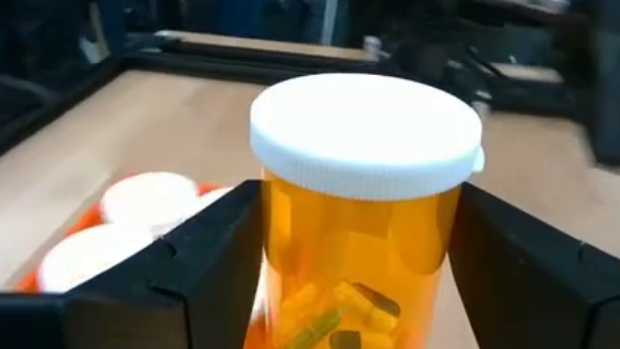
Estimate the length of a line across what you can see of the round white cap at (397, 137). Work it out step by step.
Actual span ≈ 4.4 cm
Endpoints: (251, 137), (480, 137)
Span in the image = 480 − 251 = 229 px
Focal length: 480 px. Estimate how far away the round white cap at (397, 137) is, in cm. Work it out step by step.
Depth = focal length × actual span / span in the image = 480 × 4.4 / 229 = 9.2 cm
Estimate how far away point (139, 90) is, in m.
0.520
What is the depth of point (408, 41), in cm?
54.2
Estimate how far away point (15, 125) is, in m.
0.403
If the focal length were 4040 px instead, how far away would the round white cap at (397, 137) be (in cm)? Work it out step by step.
Depth = focal length × actual span / span in the image = 4040 × 4.4 / 229 = 77.6 cm
